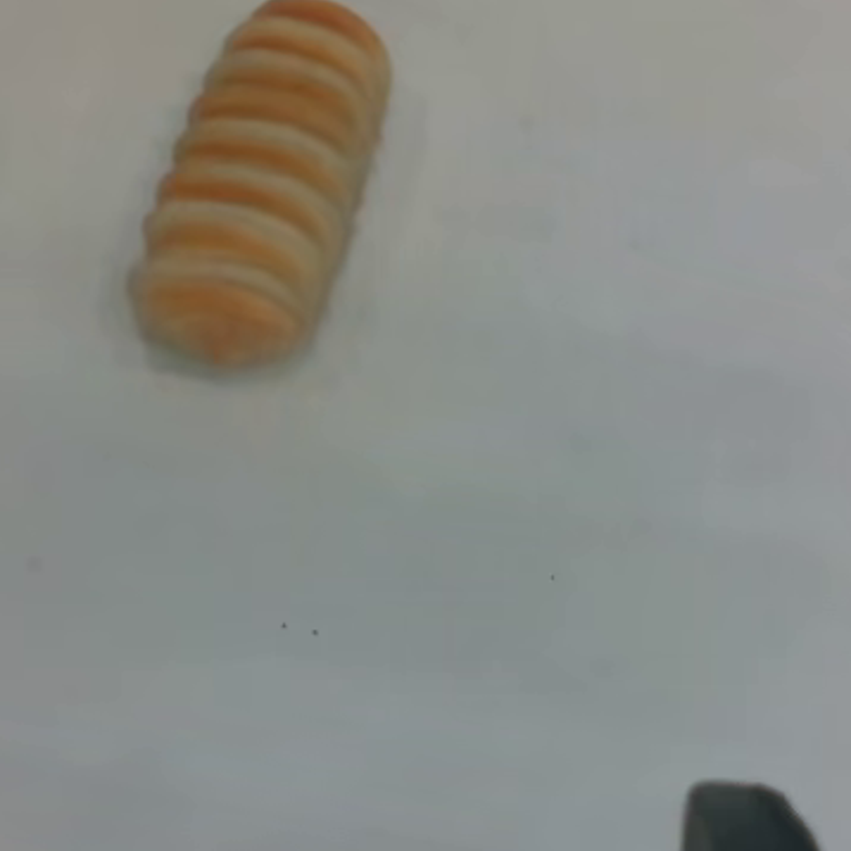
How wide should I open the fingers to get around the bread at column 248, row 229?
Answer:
Something like 6.3 centimeters.
